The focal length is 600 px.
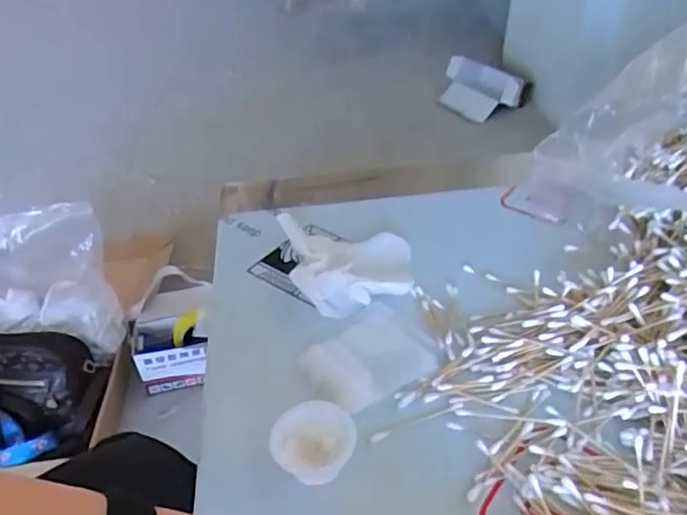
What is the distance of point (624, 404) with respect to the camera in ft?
1.353

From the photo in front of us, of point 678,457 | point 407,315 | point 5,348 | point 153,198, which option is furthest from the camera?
point 153,198

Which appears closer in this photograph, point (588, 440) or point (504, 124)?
point (588, 440)

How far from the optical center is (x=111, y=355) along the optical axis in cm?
98.2

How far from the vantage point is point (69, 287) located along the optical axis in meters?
0.972

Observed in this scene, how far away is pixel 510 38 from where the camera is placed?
78.80 inches

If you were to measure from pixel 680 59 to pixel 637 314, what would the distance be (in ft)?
0.717

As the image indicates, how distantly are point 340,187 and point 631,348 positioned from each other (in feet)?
1.137

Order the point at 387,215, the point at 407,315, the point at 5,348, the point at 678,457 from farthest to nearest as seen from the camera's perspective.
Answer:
1. the point at 5,348
2. the point at 387,215
3. the point at 407,315
4. the point at 678,457

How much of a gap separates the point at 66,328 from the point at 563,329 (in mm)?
788

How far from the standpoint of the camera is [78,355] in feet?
3.067

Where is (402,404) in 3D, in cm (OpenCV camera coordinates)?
(4.2, 10.5, 43.3)

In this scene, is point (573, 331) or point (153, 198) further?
point (153, 198)

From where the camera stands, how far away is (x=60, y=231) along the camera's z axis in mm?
869

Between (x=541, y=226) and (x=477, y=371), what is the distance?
187 millimetres

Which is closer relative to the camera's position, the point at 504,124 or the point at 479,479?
the point at 479,479

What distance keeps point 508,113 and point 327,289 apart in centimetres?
132.9

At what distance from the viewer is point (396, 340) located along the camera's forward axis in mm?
473

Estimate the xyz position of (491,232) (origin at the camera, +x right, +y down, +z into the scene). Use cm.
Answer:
(14.2, -2.4, 58.0)

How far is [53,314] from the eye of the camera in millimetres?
961

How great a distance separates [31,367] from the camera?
2.929ft

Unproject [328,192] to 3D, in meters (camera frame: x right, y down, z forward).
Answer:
(-0.016, -0.070, 0.651)

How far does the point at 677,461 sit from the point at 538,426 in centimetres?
8.3
